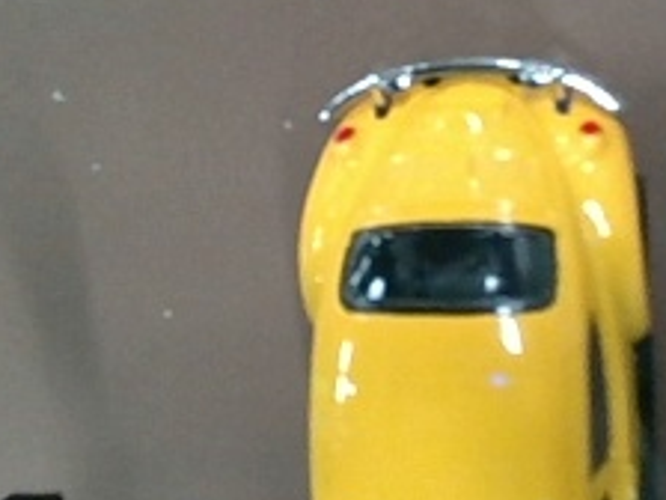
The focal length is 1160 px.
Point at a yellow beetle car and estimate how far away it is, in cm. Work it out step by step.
Position in the image: (474, 284)
Opposite edges: (309, 451), (641, 432)
Size in the image = sqrt((641 - 309)^2 + (451 - 432)^2) = 333 px
Real size ≈ 4.2 cm
Depth = focal length * real size / size in the image = 1160 * 4.2 / 333 = 14.6 cm
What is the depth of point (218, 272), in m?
0.18
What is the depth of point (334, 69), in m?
0.17
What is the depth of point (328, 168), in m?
0.15
